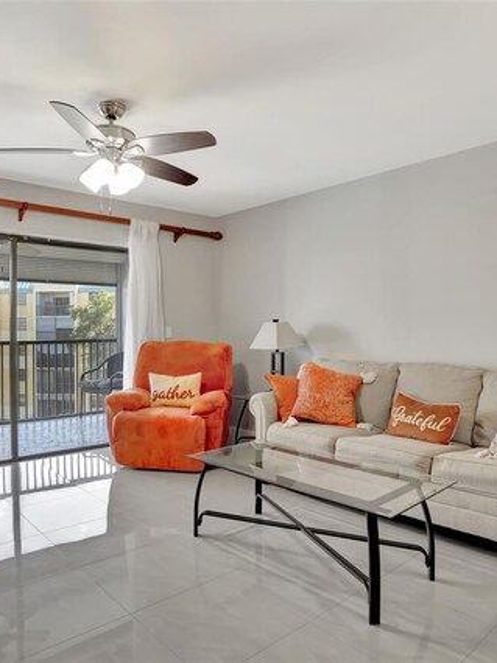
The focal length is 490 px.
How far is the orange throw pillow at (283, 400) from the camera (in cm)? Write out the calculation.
Opposite edges: (271, 373), (285, 421)
True size: about 40.3 cm
Apparent size = sqrt((285 - 271)^2 + (421 - 373)^2) = 50 px
Depth = focal length * true size / apparent size = 490 * 40.3 / 50 = 394.9 cm
